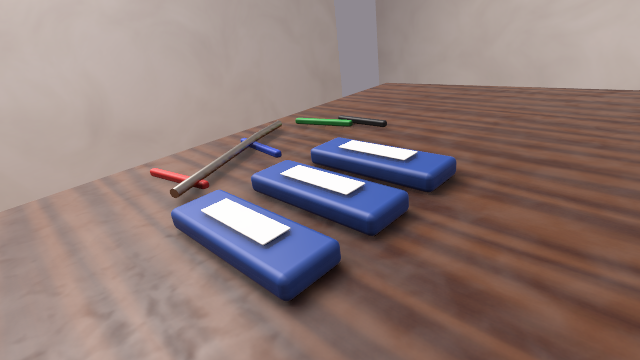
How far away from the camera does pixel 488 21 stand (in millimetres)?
2805

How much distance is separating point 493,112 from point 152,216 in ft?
2.217

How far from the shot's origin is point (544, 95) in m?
0.822

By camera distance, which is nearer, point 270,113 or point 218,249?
point 218,249

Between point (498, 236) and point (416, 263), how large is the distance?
9.3 centimetres

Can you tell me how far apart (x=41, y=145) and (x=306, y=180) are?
1884 mm

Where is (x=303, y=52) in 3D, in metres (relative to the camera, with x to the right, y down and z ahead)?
(-0.130, -1.007, 2.798)

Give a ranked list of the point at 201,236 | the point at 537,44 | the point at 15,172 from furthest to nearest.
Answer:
1. the point at 537,44
2. the point at 15,172
3. the point at 201,236

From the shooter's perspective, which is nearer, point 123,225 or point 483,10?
point 123,225

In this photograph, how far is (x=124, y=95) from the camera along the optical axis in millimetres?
1962

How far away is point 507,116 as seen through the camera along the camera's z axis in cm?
70.8

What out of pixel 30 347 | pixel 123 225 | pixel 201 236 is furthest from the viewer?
pixel 123 225

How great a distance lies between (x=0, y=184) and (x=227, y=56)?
1.400 metres

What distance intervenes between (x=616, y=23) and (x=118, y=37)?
3.027 meters

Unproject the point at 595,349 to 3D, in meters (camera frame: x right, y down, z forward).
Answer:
(0.179, 0.110, 0.231)

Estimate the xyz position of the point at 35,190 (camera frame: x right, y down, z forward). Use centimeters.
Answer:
(-142.0, 5.2, 176.8)

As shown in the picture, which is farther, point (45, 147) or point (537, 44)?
point (537, 44)

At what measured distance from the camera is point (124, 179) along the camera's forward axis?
63.1cm

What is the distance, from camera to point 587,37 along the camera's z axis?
7.936ft

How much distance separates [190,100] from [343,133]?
5.837 ft

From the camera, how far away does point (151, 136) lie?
211.0cm

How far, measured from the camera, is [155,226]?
455 millimetres

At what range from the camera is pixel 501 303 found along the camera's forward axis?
0.900 ft
